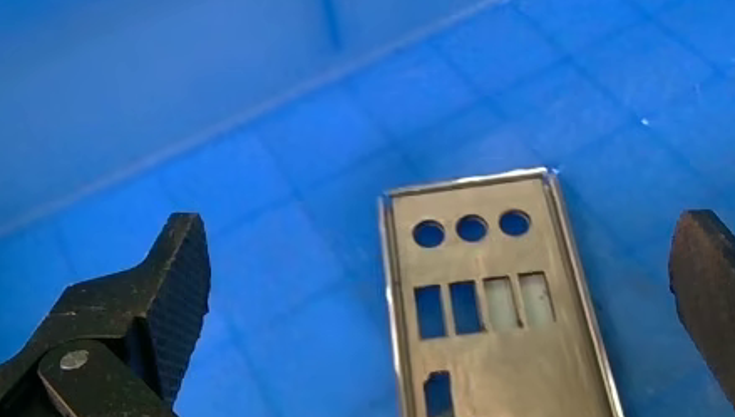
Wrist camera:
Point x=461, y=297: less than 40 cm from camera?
Yes
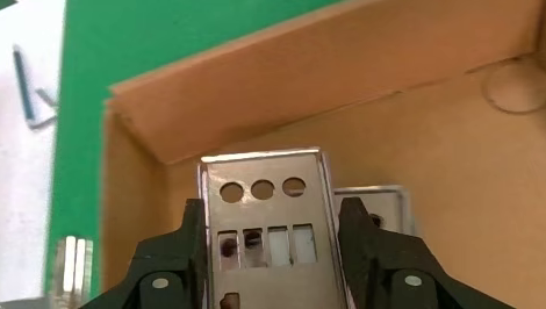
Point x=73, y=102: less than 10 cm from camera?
No
